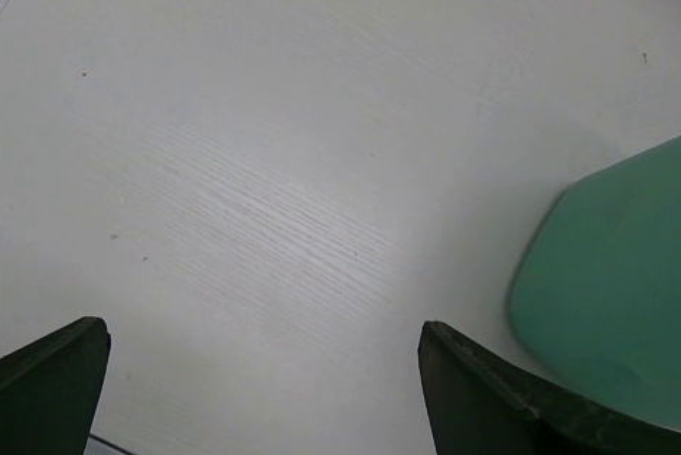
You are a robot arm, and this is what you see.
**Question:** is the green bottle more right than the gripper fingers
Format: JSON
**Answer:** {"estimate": true}

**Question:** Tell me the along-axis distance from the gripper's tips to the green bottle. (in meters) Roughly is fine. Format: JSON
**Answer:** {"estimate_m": 0.13}

